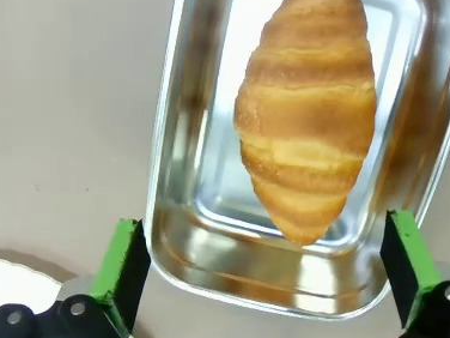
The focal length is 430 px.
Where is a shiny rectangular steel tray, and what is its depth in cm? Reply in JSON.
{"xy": [216, 245], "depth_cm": 23.8}
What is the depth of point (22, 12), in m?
0.24
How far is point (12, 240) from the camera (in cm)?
28.9
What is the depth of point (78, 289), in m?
0.10
